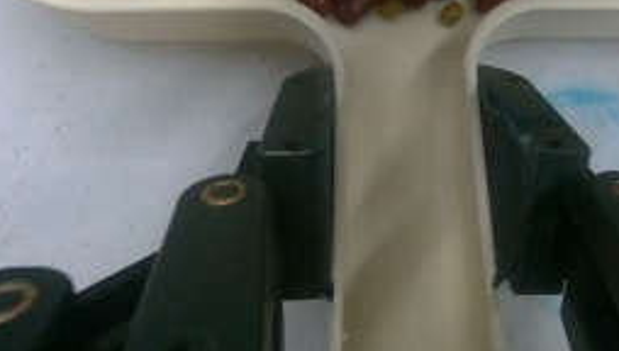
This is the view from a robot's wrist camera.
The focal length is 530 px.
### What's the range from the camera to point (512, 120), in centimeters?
6.6 cm

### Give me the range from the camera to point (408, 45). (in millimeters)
100 mm

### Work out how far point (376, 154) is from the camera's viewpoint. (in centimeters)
9.7 cm

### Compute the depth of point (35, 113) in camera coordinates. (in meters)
0.123 m

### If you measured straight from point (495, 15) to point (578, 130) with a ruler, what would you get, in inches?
1.6 in

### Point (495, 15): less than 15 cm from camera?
Yes

